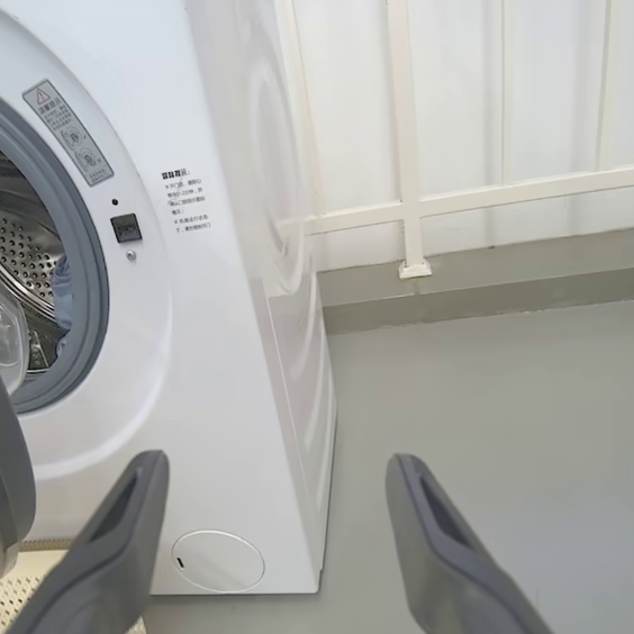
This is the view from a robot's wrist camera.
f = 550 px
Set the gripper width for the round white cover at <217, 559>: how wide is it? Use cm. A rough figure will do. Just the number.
10
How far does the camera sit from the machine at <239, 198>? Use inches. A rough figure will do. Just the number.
17
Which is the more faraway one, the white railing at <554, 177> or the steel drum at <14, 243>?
white railing
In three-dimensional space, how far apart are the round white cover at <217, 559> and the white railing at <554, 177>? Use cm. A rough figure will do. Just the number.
104
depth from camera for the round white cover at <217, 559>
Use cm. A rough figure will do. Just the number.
61
